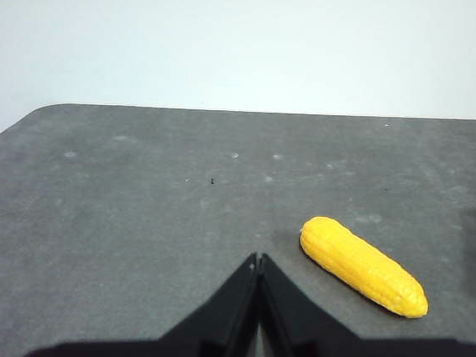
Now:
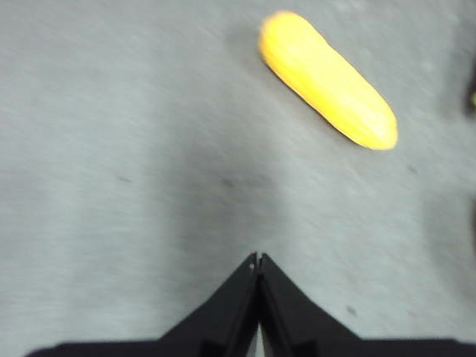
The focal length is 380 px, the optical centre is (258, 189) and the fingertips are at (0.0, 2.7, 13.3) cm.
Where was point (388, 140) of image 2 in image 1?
[420, 306]
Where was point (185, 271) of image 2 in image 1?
out of view
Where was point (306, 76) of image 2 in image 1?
[339, 255]
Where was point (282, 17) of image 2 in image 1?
[316, 217]
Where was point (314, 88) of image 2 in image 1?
[347, 264]
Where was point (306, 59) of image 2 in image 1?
[337, 243]
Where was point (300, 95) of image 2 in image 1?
[336, 275]
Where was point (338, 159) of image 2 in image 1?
[378, 327]
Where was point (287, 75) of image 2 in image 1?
[323, 258]
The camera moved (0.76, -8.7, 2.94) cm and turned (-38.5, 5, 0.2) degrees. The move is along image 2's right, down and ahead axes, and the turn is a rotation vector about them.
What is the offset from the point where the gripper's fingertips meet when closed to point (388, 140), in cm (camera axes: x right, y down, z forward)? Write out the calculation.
Same point in image 1: (420, 306)
Lens distortion: small
Corrected for the turn = (420, 306) rotated by (38.5, -5, -0.2) degrees = (385, 40)
Parallax in y = 40 - 140 = -100 px
Pixels from centre = 40 - 189 = -149 px
Depth = (focal length * move down - pixels from centre * move ahead) / parallax = (380 * (-8.7) - (-149) * 2.94) / (-100) = (-3306 - (-438.06)) / (-100) = -2867.94 / (-100) = 28.7 cm
Right of the camera = (x - centre x) * depth / focal length = (388 - 258) * 28.7 / 380 = 9.8 cm
Down from the camera = (y - centre y) * depth / focal length = (140 - 189) * 28.7 / 380 = -3.7 cm
Offset = (right, down, depth) - fingertips = (9.8, -3.7, 28.7) - (0.0, 2.7, 13.3) = (9.8, -6.4, 15.4) cm
Is that point where the fingertips would close? no
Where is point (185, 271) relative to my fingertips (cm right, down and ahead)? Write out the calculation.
Same point in image 1: out of view, so can't triangulate
Depth by eye ~ 25.5 cm
Right of the camera = (x - centre x) * depth / focal length = (185 - 258) * 25.5 / 380 = -4.9 cm
Down from the camera = (y - centre y) * depth / focal length = (271 - 189) * 25.5 / 380 = 5.5 cm
Offset = (right, down, depth) - fingertips = (-4.9, 5.5, 25.5) - (0.0, 2.7, 13.3) = (-4.9, 2.8, 12.2) cm
Is that point where the fingertips would close? no
